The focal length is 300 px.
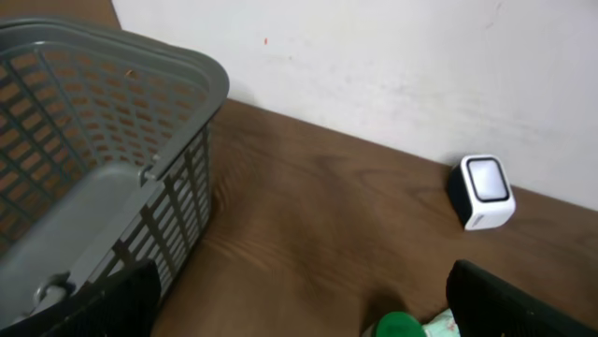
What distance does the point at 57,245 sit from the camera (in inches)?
17.38

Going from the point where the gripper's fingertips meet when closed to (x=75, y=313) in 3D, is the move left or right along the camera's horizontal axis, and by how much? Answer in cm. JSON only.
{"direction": "left", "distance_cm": 4.8}

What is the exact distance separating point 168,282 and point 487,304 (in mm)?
416

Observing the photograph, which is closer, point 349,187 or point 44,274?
point 44,274

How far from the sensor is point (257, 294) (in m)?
0.455

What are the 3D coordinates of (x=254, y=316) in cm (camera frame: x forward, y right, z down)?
(43.6, -6.8, 21.3)

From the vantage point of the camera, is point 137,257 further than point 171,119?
No

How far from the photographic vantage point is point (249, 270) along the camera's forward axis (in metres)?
0.477

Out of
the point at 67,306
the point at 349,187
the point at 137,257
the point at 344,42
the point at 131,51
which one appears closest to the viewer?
the point at 67,306

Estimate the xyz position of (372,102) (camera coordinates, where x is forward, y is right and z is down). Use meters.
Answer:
(0.609, 0.142, -0.133)

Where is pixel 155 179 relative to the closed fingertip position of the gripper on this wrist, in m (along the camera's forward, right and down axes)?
(0.141, -0.113, -0.026)

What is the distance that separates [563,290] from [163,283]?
0.642 meters

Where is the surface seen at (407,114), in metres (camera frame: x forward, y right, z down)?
(0.603, 0.211, -0.108)

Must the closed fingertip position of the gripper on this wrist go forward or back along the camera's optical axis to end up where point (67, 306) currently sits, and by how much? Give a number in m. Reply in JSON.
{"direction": "back", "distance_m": 0.030}

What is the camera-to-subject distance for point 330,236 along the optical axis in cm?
52.8

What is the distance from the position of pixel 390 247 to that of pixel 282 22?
443 mm

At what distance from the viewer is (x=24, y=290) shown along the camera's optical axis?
0.403 metres

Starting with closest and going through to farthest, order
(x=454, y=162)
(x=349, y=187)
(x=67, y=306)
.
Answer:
(x=67, y=306) → (x=349, y=187) → (x=454, y=162)

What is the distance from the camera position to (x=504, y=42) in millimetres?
460

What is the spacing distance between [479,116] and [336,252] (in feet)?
1.193

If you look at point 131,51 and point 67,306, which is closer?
point 67,306

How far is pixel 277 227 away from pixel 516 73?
46.8cm

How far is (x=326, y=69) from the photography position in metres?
0.588

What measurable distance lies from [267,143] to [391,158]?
0.878 ft

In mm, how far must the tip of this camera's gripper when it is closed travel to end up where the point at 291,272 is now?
409

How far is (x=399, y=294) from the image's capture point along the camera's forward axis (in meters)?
0.479

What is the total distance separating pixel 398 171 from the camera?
0.637m
